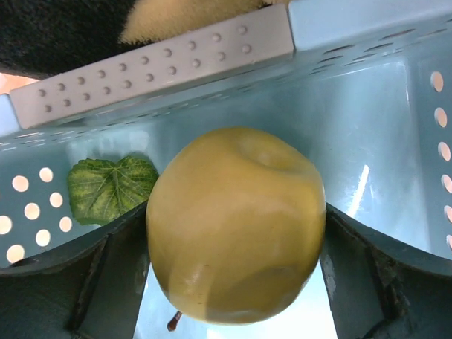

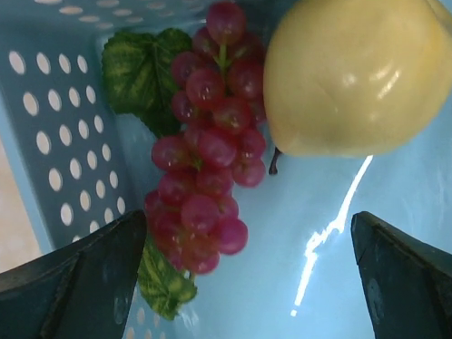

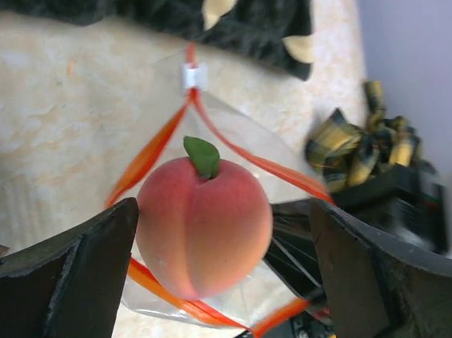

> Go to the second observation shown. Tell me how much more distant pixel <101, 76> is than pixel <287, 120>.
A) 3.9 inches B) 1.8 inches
B
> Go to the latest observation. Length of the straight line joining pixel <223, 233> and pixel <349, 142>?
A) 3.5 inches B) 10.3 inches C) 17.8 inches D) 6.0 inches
C
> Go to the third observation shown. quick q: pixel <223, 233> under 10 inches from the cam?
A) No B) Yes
B
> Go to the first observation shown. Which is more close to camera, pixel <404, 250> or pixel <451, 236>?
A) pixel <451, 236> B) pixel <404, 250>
B
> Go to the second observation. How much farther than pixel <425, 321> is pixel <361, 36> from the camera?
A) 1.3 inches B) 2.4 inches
A
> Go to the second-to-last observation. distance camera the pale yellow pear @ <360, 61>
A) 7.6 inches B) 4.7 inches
B
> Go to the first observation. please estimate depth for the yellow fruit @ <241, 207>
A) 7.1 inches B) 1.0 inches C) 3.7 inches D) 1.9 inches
C
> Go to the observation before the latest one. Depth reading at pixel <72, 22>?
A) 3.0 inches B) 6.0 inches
B
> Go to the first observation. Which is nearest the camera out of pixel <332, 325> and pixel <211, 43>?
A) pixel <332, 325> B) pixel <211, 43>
B
